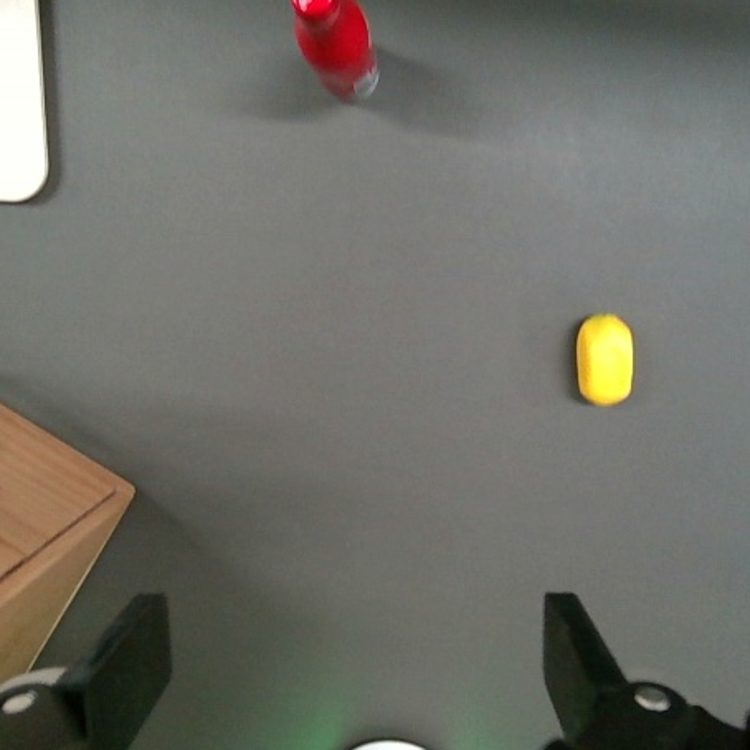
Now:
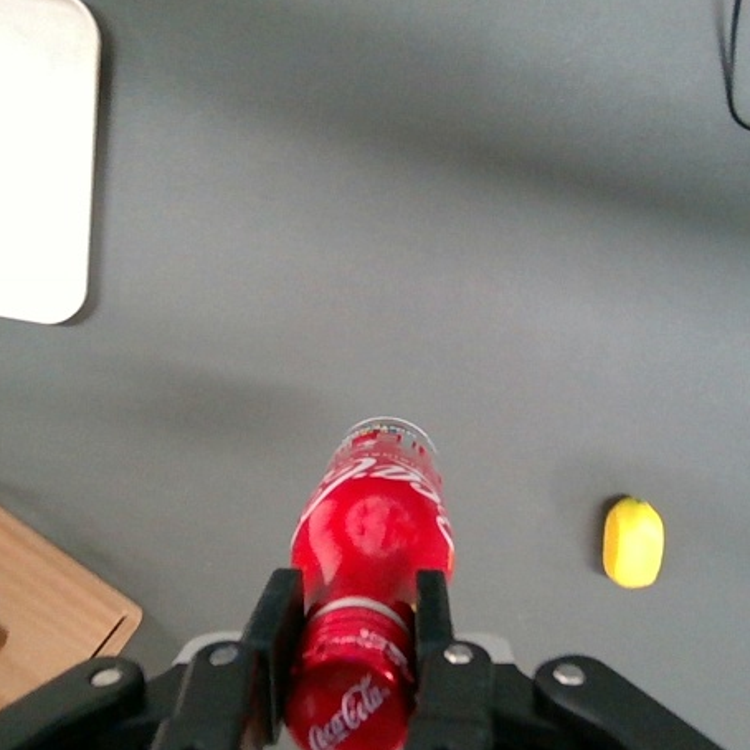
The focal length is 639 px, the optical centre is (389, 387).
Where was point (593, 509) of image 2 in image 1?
[564, 332]
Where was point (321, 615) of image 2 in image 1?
moved
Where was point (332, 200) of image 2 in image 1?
[271, 48]
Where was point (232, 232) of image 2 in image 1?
[179, 91]
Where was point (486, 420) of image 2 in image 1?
[446, 253]
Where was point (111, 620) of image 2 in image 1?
[104, 490]
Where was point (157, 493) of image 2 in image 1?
[137, 364]
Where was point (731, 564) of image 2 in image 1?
[710, 378]
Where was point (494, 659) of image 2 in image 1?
on the gripper
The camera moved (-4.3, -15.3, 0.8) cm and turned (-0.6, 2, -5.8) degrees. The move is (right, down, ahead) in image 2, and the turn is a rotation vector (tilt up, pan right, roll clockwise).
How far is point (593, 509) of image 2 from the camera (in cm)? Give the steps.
Same point in image 1: (564, 332)
Lens distortion: small
Without the rotation = (564, 332) rotated by (0.6, -2, 5.8) degrees = (545, 342)
Parallax in y = 342 - 509 = -167 px
Pixels from centre = 342 - 387 = -45 px
Depth = (focal length * move down - pixels from centre * move ahead) / parallax = (639 * (-15.3) - (-45) * 0.8) / (-167) = (-9776.7 - (-36)) / (-167) = -9740.7 / (-167) = 58.3 cm
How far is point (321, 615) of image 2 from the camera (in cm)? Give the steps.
Same point in image 1: it moved, so can't triangulate
Depth by eye: about 13.9 cm
